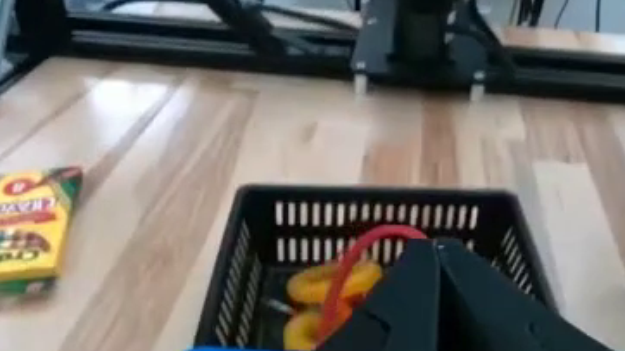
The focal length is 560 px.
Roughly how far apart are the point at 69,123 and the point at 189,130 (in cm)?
9.7

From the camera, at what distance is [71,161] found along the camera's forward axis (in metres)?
0.434

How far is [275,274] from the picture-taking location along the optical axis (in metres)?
0.333

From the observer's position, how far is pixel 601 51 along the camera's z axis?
0.567 metres

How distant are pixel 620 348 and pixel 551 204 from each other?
0.121 m

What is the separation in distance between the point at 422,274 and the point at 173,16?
59.0 cm

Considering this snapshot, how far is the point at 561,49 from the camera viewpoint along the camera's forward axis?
0.548 m

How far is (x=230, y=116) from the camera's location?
0.483m

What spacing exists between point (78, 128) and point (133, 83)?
0.081 meters

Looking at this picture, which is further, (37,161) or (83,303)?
(37,161)

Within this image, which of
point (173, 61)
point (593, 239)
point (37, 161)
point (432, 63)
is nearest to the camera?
point (593, 239)

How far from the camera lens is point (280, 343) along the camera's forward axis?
0.295 meters

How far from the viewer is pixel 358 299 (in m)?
0.288

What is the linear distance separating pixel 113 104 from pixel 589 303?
403mm

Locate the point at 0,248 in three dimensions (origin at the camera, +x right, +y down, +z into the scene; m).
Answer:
(-0.177, 0.041, 0.346)

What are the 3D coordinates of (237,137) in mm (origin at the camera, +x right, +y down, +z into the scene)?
(-58, -31, 458)

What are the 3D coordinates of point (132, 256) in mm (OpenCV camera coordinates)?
(-107, 48, 353)

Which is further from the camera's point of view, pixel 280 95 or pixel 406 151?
pixel 280 95

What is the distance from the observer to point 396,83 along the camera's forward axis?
512 mm

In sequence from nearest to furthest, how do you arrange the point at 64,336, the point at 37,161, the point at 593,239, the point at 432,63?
the point at 64,336 → the point at 593,239 → the point at 37,161 → the point at 432,63

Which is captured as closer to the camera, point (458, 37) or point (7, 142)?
point (7, 142)

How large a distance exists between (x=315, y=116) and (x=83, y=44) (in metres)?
0.252

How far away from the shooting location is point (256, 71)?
54.6cm
